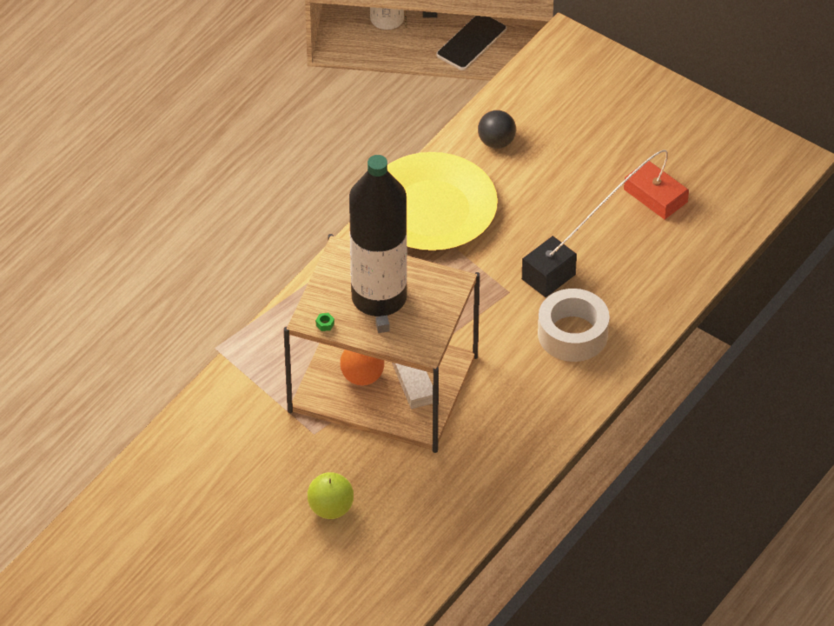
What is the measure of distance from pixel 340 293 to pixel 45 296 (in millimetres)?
1243

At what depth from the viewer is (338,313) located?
5.246 m

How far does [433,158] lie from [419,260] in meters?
0.435

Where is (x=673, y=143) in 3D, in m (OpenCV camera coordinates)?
(0.442, -0.293, 5.762)

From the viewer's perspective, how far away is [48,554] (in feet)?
17.079

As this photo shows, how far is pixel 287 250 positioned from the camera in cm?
644.3

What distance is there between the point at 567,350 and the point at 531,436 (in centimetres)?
17.0

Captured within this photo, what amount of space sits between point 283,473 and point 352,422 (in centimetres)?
14.2

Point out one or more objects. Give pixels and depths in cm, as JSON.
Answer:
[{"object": "cube", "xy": [382, 324], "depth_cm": 520.8}]

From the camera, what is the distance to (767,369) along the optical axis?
5494 mm

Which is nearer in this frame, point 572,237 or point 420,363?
point 420,363

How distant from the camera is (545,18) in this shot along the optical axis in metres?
6.580

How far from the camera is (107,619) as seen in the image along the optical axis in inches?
201.87

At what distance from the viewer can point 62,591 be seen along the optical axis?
5161mm

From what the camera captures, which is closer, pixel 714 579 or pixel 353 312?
pixel 353 312

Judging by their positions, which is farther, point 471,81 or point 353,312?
point 471,81

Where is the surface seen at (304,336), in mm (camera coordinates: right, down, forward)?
(-176, 36, 5225)

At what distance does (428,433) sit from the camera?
5.341 meters
